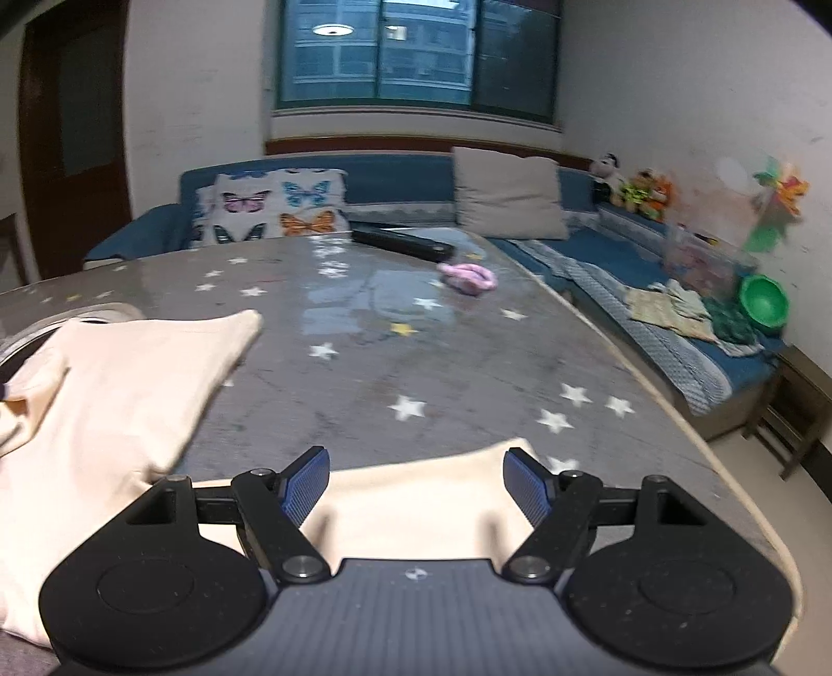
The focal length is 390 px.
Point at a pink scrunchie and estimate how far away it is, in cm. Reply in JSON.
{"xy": [469, 277], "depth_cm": 40.7}
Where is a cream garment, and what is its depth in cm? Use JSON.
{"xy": [119, 421], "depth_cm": 20.8}
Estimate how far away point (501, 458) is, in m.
0.221
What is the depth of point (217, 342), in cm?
28.7
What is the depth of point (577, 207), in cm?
193.6
